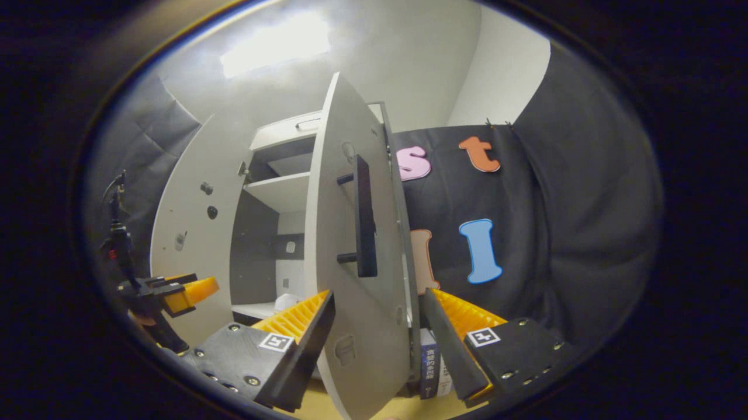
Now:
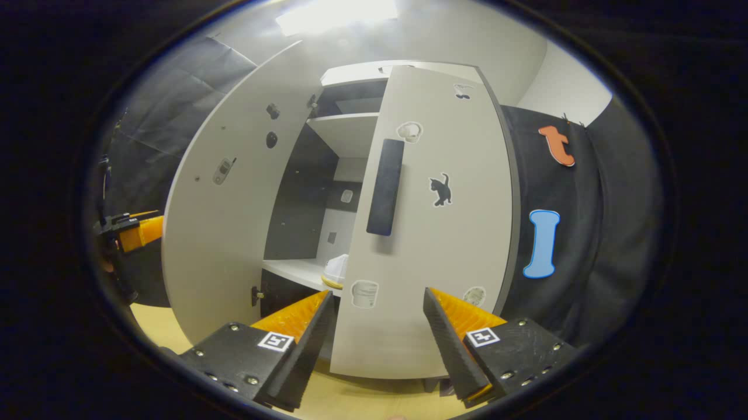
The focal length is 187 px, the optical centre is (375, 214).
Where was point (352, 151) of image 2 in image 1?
[290, 206]
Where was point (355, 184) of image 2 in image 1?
[296, 236]
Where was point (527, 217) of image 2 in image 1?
[457, 232]
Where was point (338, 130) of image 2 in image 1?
[273, 192]
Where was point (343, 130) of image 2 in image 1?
[278, 191]
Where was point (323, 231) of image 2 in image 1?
[277, 279]
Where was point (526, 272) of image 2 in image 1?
[471, 279]
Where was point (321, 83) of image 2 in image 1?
[250, 148]
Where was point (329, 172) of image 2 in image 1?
[272, 229]
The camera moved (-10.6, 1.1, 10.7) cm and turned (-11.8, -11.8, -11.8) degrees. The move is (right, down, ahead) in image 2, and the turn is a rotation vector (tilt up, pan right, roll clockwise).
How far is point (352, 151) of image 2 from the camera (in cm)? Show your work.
In image 1: (290, 206)
Lens distortion: too large to triangulate
Depth ≈ 63.8 cm
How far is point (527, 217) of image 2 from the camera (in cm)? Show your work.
In image 1: (457, 232)
Lens distortion: too large to triangulate
Depth ≈ 54.4 cm
